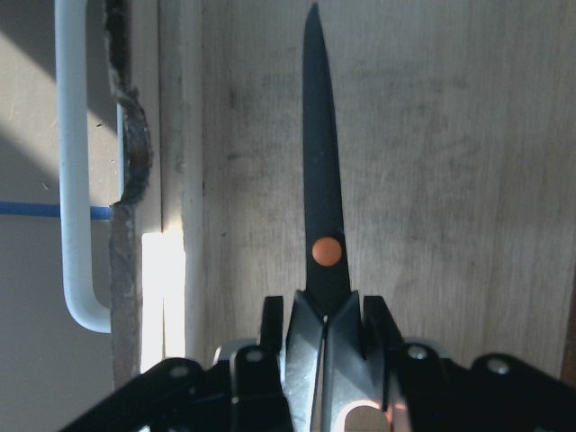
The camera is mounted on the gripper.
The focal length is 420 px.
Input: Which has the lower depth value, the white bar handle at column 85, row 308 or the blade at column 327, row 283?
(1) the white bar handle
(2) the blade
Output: (2)
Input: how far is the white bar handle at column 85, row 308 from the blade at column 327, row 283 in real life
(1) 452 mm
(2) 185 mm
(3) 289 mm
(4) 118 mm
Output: (4)
